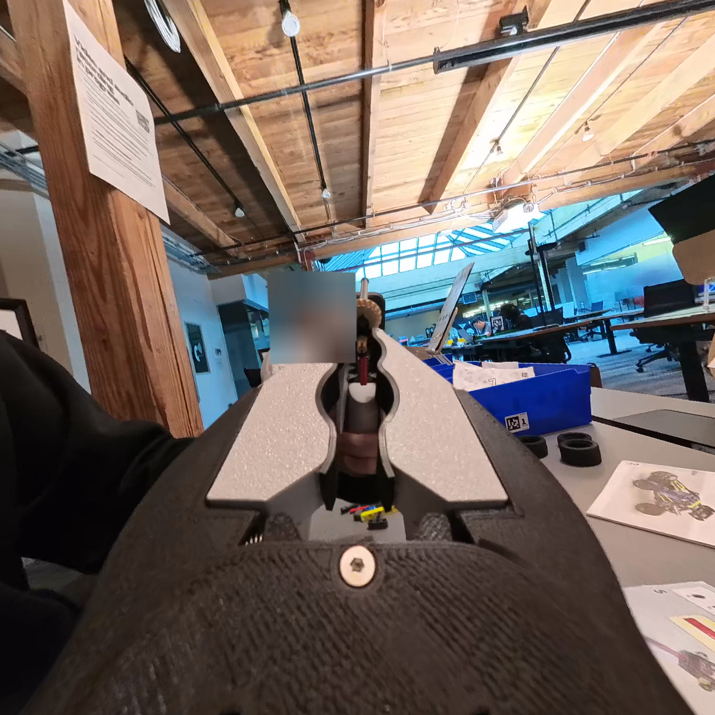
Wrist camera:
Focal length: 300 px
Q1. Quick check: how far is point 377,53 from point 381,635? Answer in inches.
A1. 130.6 in

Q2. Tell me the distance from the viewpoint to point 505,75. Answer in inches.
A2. 109.3 in

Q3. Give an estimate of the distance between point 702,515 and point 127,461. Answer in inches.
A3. 22.2 in

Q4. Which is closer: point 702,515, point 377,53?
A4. point 702,515

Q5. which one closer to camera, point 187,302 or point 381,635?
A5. point 381,635

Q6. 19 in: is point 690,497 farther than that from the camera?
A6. nope

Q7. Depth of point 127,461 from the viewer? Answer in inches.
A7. 13.3 in

